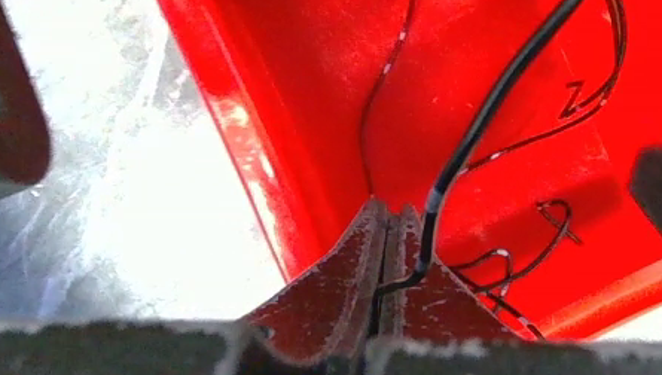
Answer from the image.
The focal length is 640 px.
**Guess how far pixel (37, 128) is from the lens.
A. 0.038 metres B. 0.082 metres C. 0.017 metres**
B. 0.082 metres

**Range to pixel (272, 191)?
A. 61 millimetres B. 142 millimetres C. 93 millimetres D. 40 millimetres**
B. 142 millimetres

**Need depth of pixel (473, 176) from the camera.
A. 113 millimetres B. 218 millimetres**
B. 218 millimetres

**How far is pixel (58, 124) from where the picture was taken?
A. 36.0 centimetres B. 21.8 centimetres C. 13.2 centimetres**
B. 21.8 centimetres

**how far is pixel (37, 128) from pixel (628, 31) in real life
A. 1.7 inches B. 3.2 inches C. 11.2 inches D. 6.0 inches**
D. 6.0 inches

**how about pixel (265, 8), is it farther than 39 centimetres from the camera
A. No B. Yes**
A. No

